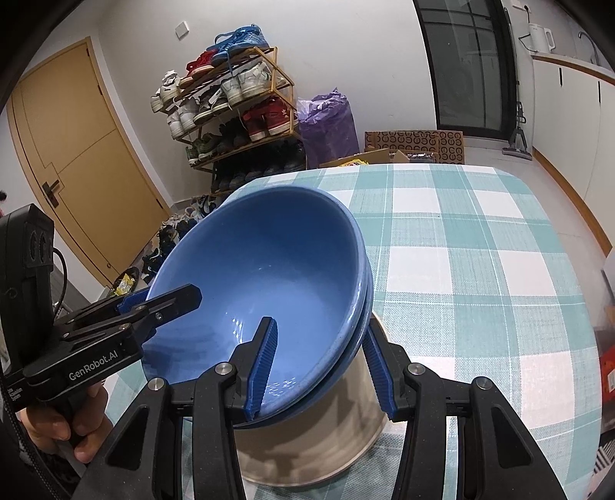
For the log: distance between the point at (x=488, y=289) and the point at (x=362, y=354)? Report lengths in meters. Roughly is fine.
~0.17 meters
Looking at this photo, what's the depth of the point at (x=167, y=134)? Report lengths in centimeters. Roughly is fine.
It's roughly 131 centimeters from the lens.
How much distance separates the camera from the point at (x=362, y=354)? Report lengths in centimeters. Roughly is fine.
19 centimeters or so.
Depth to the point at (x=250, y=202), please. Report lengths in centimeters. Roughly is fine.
The camera is 19 centimeters from the point at (x=250, y=202).
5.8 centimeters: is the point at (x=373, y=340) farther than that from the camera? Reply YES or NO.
YES
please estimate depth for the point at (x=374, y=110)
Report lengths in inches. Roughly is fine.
Depth: 37 inches.
